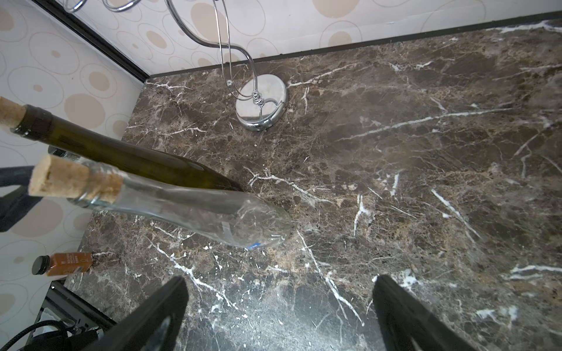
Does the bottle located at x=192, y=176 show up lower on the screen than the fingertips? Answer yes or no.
No.
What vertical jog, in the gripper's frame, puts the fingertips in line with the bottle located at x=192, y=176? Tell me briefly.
Go 5.7 cm down.
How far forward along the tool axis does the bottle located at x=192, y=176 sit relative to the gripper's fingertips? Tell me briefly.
22.0 cm in the pointing direction.
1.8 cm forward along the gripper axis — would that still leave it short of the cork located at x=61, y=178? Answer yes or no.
Yes.
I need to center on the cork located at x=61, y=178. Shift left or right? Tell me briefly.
Looks like left.
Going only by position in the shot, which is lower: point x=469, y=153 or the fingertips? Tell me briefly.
In the shot, the fingertips appear lower than point x=469, y=153.
